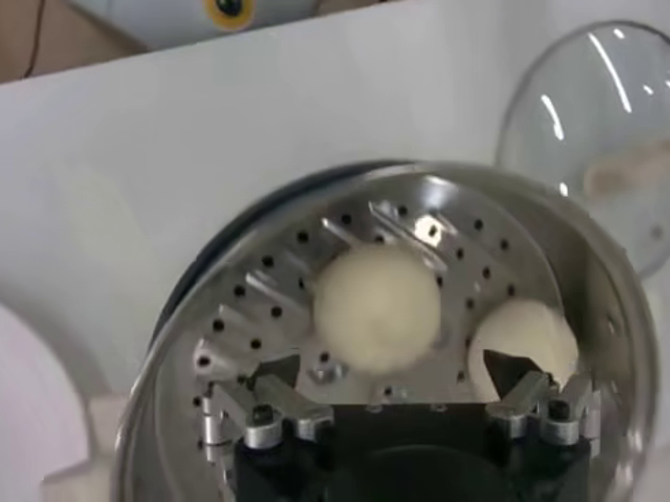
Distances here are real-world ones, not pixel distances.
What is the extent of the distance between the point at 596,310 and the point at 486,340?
0.07m

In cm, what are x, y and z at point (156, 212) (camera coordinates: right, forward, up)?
(-14.7, 38.6, 3.2)

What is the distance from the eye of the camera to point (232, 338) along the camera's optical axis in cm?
26.7

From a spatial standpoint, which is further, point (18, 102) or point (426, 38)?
point (426, 38)

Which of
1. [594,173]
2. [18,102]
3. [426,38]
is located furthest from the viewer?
[594,173]

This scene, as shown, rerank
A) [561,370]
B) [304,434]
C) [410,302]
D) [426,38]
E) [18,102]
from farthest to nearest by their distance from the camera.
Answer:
[426,38], [18,102], [561,370], [410,302], [304,434]

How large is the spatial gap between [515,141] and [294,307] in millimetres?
307

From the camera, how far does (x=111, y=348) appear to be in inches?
15.53

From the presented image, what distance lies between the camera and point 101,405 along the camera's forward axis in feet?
1.30

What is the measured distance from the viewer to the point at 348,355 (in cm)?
25.0

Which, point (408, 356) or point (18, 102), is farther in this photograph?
point (18, 102)

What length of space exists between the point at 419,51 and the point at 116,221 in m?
0.30

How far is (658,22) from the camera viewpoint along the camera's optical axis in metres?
0.46

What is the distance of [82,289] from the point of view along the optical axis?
15.08 inches

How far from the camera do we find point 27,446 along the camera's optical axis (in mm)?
383

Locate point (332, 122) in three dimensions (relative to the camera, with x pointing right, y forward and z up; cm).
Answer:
(-0.2, 40.5, 11.5)

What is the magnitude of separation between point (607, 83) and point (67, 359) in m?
0.58

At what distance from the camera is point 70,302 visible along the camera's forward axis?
0.38 m

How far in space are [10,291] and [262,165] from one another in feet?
0.72

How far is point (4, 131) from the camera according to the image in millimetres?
355

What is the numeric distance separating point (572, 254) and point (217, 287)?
0.22m

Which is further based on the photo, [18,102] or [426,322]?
[18,102]

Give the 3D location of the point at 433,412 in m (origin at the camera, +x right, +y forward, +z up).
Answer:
(0.035, 0.156, -0.057)
